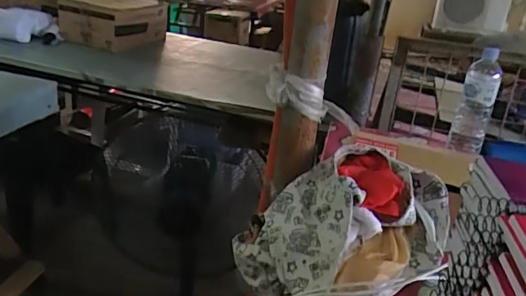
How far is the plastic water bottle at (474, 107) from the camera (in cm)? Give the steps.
Endpoints: (492, 47), (462, 151)
True size ≈ 25.1 cm
Size in the image = √((492 - 462)² + (151 - 47)²) = 108 px
Focal length ≈ 460 px
Distance from the camera = focal length · true size / size in the image = 460 · 25.1 / 108 = 106.9 cm
